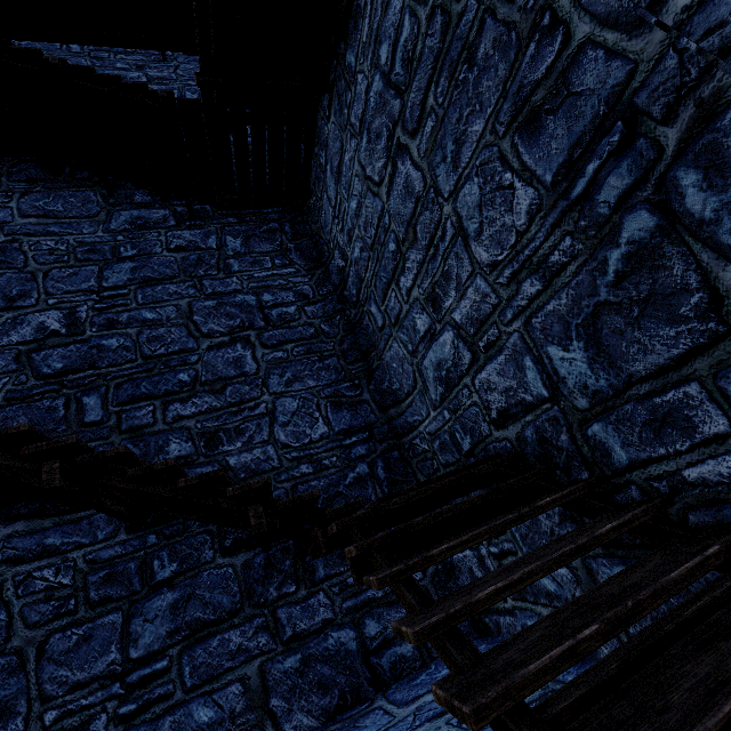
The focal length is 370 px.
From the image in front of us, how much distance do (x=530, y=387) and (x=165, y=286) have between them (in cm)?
582

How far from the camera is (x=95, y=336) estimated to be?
17.7ft

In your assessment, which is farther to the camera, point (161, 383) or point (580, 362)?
point (161, 383)

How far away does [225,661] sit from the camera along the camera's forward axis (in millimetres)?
3885

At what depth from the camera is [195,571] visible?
4223 mm

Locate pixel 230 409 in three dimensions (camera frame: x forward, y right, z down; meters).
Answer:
(5.26, -1.95, 0.63)

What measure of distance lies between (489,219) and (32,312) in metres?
6.41

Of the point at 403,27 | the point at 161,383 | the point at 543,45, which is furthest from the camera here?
the point at 161,383

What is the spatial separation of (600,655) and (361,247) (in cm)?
513

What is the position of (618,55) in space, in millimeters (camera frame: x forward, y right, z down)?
(1887, 1306, -1601)

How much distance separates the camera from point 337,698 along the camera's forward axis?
3.92m

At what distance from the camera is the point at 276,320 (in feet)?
20.3

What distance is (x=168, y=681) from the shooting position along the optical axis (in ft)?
12.2

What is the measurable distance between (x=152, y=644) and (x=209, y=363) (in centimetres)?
342

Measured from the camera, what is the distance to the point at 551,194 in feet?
7.89

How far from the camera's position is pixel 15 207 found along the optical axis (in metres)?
6.28

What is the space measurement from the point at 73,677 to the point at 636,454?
17.6 feet

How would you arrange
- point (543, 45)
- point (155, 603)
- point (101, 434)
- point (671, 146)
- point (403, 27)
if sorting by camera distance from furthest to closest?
point (101, 434)
point (155, 603)
point (403, 27)
point (543, 45)
point (671, 146)

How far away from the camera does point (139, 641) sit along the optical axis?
3830 mm

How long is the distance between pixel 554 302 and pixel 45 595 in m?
5.67

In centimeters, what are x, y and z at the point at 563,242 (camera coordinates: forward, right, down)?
(240, 130, -81)

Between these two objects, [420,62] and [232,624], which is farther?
[232,624]

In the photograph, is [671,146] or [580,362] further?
[580,362]
